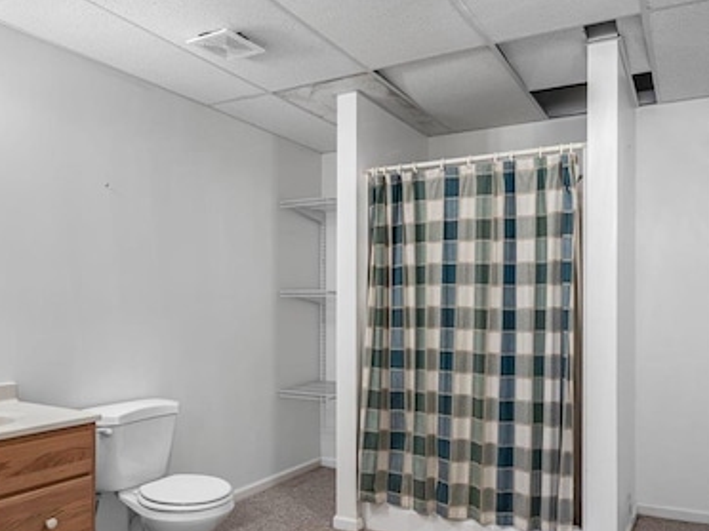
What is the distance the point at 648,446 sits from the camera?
332 centimetres

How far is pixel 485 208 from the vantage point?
2899 millimetres

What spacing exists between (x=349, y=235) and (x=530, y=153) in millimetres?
962

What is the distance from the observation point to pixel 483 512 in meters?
2.77

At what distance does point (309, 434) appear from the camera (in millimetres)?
4249

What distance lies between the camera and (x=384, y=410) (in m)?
3.07

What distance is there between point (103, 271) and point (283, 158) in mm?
1540

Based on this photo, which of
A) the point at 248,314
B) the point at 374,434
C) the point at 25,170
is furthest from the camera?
the point at 248,314

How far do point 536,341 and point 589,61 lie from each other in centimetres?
122

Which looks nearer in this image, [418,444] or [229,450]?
[418,444]

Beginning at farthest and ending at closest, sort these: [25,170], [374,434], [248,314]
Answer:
1. [248,314]
2. [374,434]
3. [25,170]

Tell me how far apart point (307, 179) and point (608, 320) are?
238cm

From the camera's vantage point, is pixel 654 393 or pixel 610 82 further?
pixel 654 393

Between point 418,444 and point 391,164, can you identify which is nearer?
point 418,444

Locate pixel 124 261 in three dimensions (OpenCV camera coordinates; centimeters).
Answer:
(-109, -1, 298)

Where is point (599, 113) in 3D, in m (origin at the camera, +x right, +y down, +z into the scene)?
(1.03, -0.64, 2.63)

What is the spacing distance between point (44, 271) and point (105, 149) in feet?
2.13

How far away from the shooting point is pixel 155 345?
10.2ft

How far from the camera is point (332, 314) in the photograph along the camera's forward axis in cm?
439

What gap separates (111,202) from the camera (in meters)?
2.94

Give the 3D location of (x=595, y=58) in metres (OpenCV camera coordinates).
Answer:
(1.01, -0.86, 2.64)

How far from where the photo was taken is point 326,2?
233 centimetres

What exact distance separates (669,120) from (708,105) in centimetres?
19
